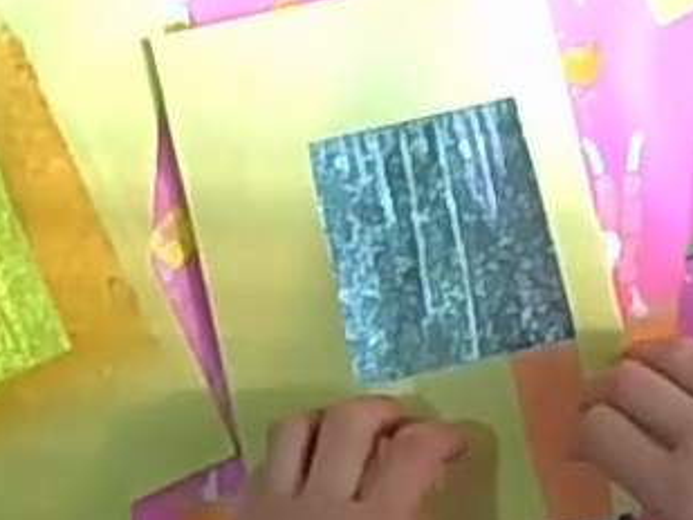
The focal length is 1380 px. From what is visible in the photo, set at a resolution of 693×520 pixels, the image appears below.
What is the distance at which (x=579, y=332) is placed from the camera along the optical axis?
0.547 m

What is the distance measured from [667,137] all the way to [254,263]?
0.574 feet

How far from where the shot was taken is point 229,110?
57.1 cm

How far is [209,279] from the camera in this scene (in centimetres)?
56.7

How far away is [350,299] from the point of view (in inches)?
21.93

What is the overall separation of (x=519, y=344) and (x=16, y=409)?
203 mm

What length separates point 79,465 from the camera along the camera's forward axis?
22.53 inches

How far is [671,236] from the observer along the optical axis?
549mm

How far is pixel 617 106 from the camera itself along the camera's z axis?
0.555 metres

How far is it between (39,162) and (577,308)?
8.88 inches

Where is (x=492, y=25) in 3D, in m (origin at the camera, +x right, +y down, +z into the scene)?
(0.060, -0.097, 0.564)

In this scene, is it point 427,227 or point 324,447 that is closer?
point 324,447

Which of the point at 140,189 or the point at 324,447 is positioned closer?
the point at 324,447

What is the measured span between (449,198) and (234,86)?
100 millimetres

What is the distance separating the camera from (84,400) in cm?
57.4

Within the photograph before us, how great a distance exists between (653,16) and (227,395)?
23.1 centimetres

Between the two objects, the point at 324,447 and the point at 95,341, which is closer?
the point at 324,447

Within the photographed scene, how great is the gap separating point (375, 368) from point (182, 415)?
0.081m

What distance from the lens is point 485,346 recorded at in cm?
55.2

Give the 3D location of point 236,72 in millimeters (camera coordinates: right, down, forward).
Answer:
(-45, -77, 573)

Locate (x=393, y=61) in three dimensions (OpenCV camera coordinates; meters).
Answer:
(0.019, -0.082, 0.569)
